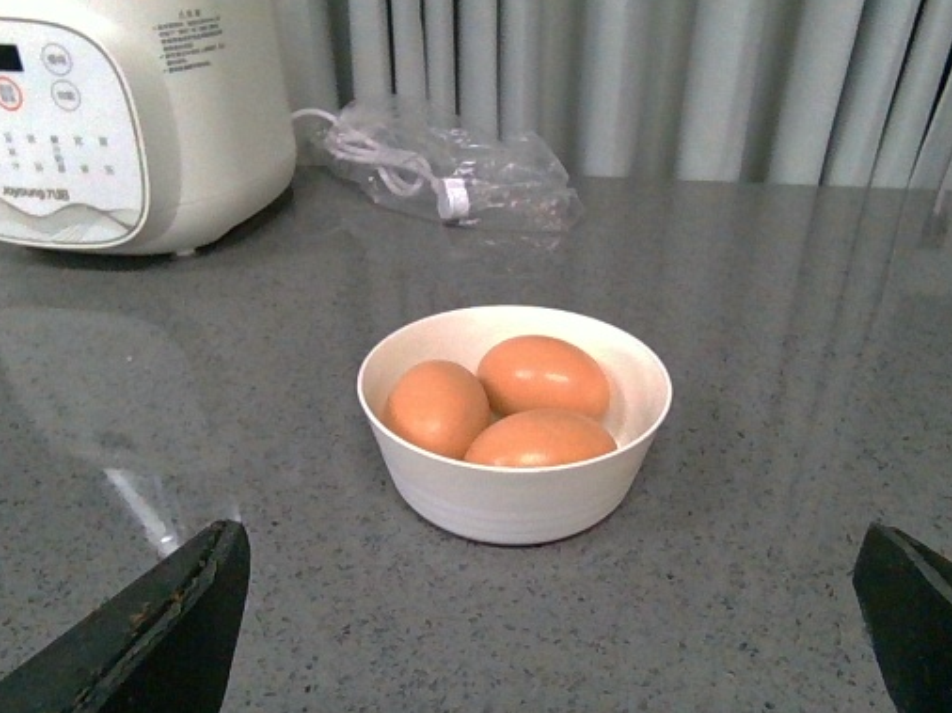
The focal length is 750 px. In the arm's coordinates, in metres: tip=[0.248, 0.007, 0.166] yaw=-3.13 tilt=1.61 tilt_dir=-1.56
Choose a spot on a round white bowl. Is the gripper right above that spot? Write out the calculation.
Round white bowl: pixel (516, 491)
Spot straight below the gripper: below the image
Offset right in the image ≈ 0.001 m
Offset up in the image ≈ 0.121 m
Image right, in the arm's axes = (cos(yaw), sin(yaw)) = (cos(-3.13), sin(-3.13)) = (-1.000, -0.012)
Image up, in the arm's axes = (-sin(yaw), cos(yaw)) = (0.012, -1.000)
Move = offset right × image right + offset up × image up = 0.001 × (-1.000, -0.012) + 0.121 × (0.012, -1.000) = (0.000, -0.121) m
New position = tip + move = (0.248, 0.007) + (0.000, -0.121) = (0.248, -0.114) m
Length of the move = √(0.000² + (-0.121)²) = 0.121 m
Lined up (within 0.02 m)? 0.121 ≥ 0.02, so no
